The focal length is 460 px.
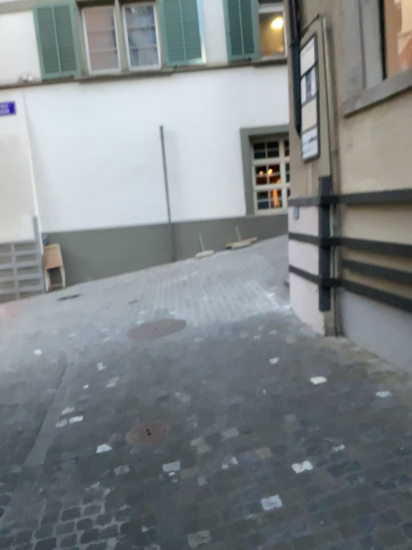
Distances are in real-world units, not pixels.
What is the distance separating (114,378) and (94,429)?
0.82 meters

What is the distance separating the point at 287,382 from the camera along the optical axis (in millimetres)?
3209

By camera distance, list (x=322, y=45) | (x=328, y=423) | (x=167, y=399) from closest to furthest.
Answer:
(x=328, y=423) → (x=167, y=399) → (x=322, y=45)

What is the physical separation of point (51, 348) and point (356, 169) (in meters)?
3.40

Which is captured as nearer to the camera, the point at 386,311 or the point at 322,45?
the point at 386,311

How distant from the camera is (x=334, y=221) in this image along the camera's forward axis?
4.09 metres

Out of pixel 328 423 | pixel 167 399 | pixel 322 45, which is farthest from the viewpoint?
pixel 322 45

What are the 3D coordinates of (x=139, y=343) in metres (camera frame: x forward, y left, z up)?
(4.60, 0.65, -0.75)

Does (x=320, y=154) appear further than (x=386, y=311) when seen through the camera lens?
Yes

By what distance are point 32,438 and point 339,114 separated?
3.29 m

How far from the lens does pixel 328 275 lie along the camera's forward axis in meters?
4.21

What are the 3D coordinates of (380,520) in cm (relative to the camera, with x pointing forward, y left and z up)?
(187, -71, -102)

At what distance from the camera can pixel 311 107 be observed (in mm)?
3904

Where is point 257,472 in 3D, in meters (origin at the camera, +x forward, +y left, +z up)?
(2.30, -0.26, -1.02)

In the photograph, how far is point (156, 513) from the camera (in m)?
2.13

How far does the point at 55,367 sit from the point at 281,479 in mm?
2635

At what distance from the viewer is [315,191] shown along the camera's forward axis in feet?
13.7

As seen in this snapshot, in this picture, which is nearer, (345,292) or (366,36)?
(366,36)

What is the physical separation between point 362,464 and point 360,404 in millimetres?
591

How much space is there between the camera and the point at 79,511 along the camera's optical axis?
2.22m

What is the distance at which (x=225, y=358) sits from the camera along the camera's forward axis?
384 centimetres

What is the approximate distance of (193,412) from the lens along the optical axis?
9.90 feet

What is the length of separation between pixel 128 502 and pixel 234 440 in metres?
0.68
